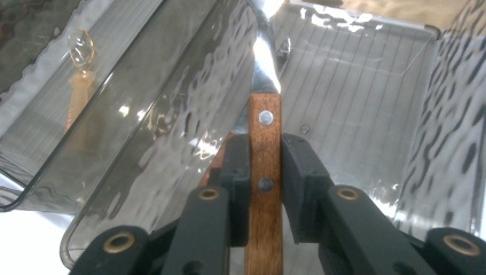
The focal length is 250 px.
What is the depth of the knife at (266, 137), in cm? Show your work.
Real size ≈ 1.1 cm
Endpoints: (249, 137), (280, 137)
Apparent size = 280 - 249 = 31 px
Distance from the camera = focal length * real size / apparent size = 250 * 1.1 / 31 = 8.9 cm
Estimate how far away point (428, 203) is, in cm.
12.8
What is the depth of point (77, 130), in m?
0.137
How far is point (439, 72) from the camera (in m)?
0.178
